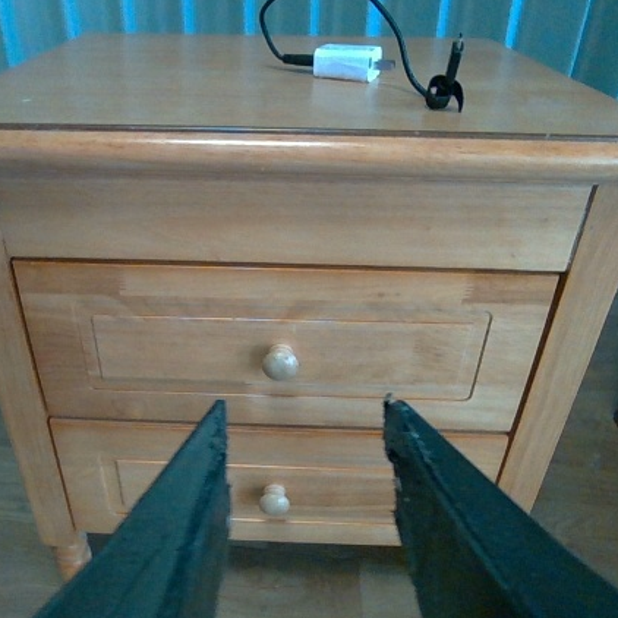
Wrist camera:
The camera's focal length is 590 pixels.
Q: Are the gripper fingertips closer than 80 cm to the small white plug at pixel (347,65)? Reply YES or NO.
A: YES.
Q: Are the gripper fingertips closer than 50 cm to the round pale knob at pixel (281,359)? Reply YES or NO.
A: YES.
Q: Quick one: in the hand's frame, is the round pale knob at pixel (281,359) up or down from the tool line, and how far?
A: 17.3 cm down.
